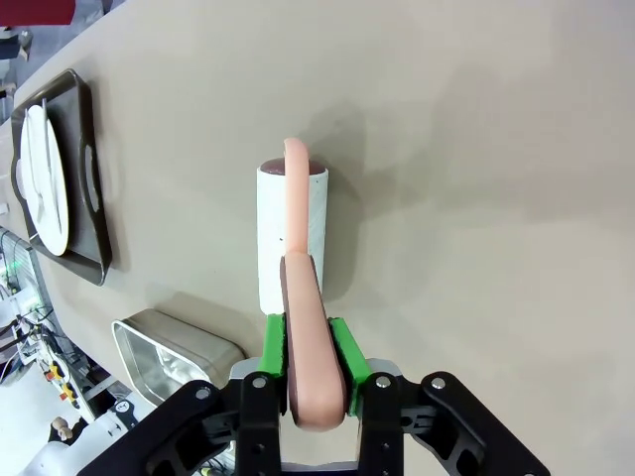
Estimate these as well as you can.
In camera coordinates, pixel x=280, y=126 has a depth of 0.24 m.
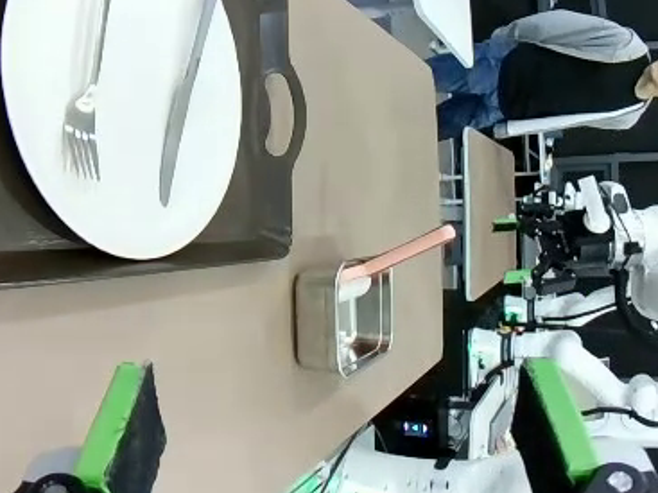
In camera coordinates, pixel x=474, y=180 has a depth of 2.24 m.
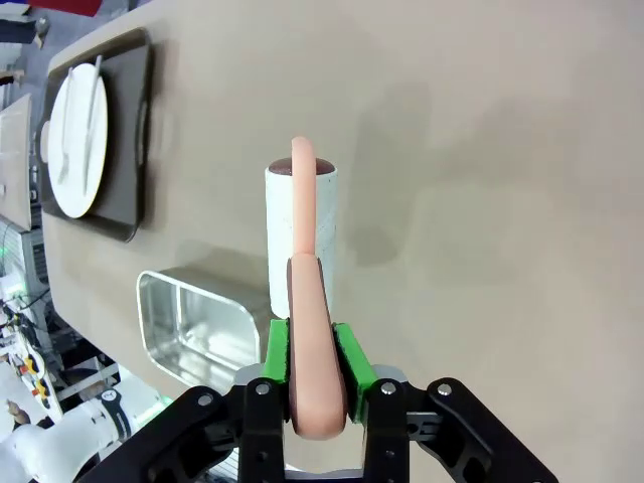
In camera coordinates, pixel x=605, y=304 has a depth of 0.23 m.
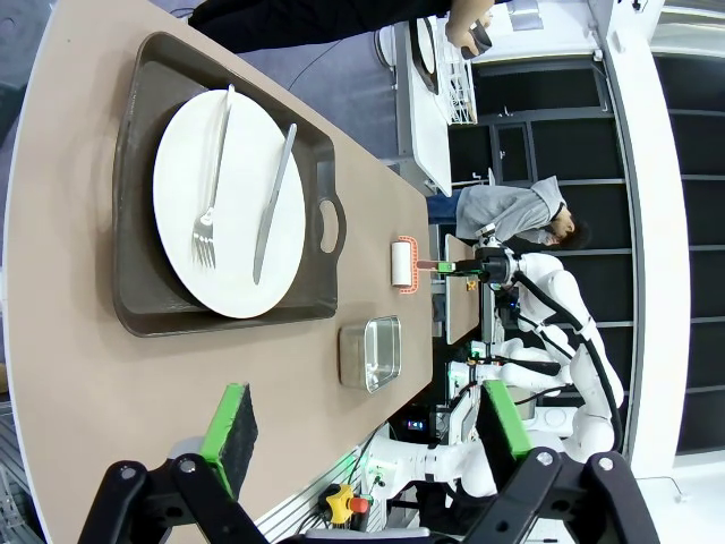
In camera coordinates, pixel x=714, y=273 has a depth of 3.05 m.
